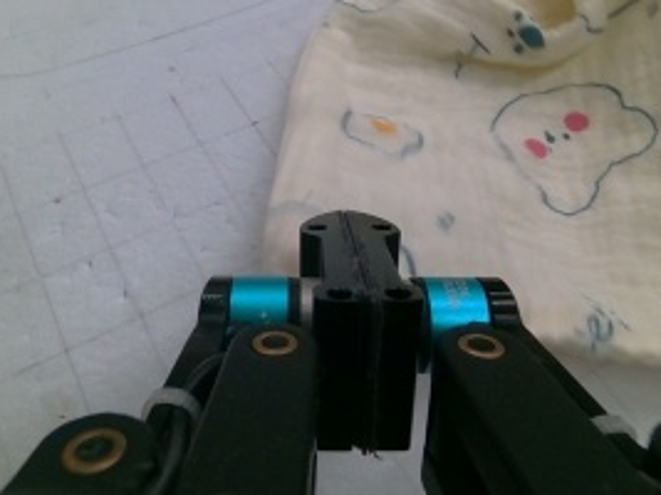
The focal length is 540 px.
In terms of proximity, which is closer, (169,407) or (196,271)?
(169,407)

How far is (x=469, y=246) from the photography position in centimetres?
16.3

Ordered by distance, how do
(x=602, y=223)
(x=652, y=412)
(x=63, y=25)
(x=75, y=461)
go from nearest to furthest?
(x=75, y=461), (x=652, y=412), (x=602, y=223), (x=63, y=25)

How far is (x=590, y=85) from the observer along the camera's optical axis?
0.195m

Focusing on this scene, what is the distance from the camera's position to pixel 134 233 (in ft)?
0.503

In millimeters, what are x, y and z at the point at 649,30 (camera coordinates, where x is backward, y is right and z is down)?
(-187, 108, -74)

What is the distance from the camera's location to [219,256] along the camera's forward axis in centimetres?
15.3

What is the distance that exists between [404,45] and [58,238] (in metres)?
0.135

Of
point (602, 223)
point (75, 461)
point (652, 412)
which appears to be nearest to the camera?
point (75, 461)

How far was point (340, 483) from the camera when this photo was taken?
0.127 meters

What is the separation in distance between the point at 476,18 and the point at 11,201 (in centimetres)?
16.7

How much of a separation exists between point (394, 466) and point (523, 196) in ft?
0.310

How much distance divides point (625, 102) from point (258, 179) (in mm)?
129

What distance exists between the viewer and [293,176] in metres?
0.164

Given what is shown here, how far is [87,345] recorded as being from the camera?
0.442ft

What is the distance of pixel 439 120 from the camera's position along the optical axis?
0.188 meters

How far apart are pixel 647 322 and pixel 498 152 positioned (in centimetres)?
6.9

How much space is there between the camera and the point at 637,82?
189mm

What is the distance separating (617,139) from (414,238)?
0.274ft

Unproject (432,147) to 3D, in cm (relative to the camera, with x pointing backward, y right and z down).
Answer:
(-18.2, 3.3, -3.4)

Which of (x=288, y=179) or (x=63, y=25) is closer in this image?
(x=288, y=179)

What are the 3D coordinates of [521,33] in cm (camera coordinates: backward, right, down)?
(-19.3, 6.7, -7.6)
